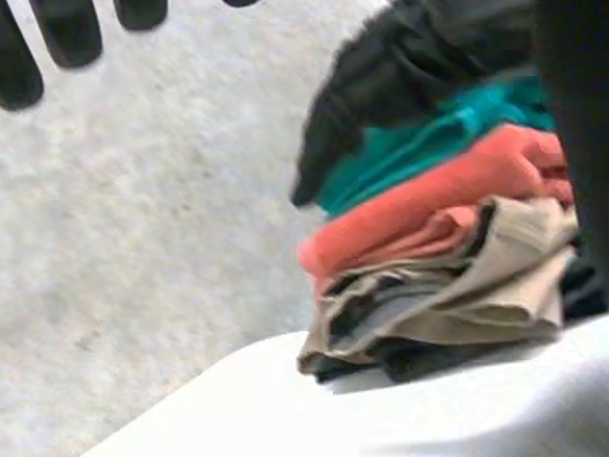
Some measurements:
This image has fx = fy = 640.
Relative to the camera, the spot at (131, 335) sits at a depth of 74.4 cm.
The spot at (369, 226) lies at roughly 51.2 cm from the camera.
The scene depth at the spot at (550, 322) is 45.1 cm.
A string stretched from the spot at (383, 394) to the spot at (369, 226) would measure 13.1 cm.
The z-distance from the camera to the spot at (533, 167) is 45.8 cm.
The image puts the spot at (383, 394) at a depth of 48.3 cm.
The depth of the spot at (428, 228) is 47.8 cm.
